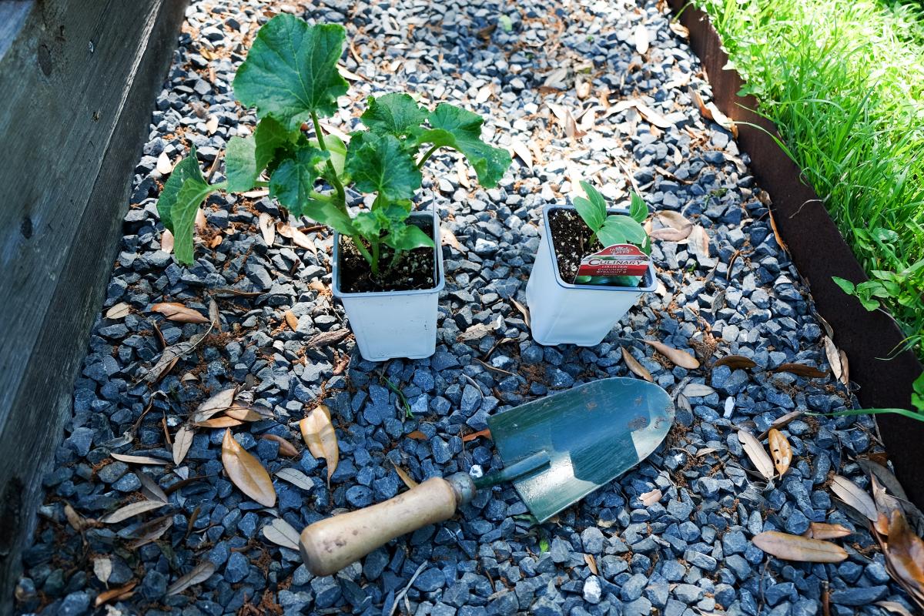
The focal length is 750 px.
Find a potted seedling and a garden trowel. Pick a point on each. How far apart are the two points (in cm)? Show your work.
Potted seedling: pixel (329, 167), depth ≈ 54.2 cm
Garden trowel: pixel (530, 456), depth ≈ 58.5 cm
Gap in the image plane ≈ 26.3 cm
Depth gap = 58.5 - 54.2 = 4.3 cm
Distance = sqrt(gap in the image plane^2 + depth gap^2) = sqrt(26.3^2 + 4.3^2) = 26.6 cm
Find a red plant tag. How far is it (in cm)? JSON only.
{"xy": [614, 262], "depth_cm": 58.3}
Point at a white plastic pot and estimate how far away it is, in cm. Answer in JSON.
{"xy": [393, 311], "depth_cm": 57.8}
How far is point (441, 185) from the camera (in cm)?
75.5
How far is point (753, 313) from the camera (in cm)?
70.1
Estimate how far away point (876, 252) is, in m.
0.67
